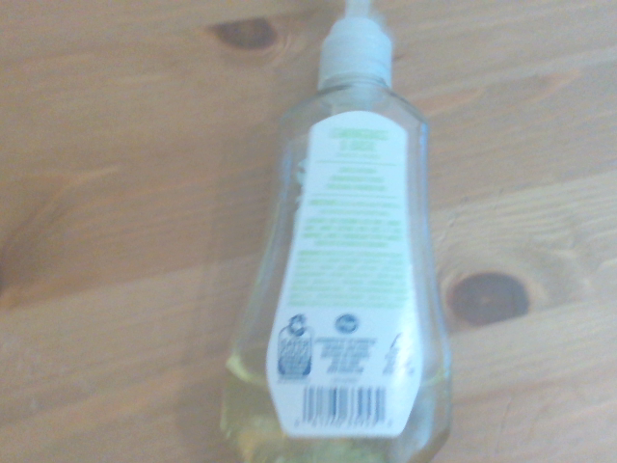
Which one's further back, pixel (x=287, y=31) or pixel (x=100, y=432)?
pixel (x=287, y=31)
